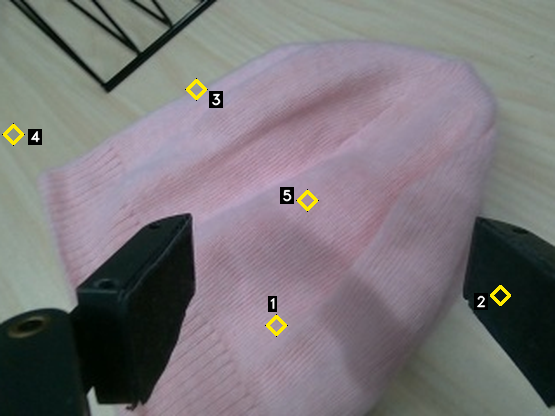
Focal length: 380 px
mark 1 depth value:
17 centimeters
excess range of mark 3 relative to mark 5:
5 centimeters
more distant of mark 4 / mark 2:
mark 4
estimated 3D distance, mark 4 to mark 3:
14 centimeters
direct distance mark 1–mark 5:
6 centimeters
